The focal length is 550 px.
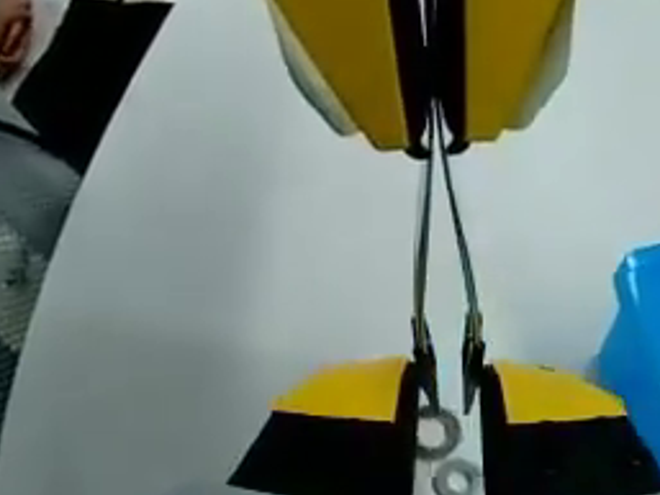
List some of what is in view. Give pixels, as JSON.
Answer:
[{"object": "tweezers", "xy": [422, 250]}]

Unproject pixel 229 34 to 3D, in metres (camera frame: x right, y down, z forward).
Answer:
(-0.070, -0.134, 0.333)

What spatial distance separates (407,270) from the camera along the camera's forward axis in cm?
21.1

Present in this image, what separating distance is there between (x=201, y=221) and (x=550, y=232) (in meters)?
0.150

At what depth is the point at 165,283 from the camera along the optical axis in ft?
0.724

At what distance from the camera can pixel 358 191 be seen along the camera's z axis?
0.239m

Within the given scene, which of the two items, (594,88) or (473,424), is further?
(594,88)

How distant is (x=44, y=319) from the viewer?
21.4 cm

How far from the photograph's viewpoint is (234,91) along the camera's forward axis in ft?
0.962

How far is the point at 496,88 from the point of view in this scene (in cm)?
5.2

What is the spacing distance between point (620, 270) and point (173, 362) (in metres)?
0.157

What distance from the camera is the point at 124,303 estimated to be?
0.216 metres

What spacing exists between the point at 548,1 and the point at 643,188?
208mm

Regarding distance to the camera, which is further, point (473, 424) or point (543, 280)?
point (543, 280)

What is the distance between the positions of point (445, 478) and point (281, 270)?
10.1cm

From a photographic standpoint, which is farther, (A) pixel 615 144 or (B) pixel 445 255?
(A) pixel 615 144

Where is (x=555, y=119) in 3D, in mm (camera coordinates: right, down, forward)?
(113, -63, 250)

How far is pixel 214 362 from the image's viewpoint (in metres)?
0.197
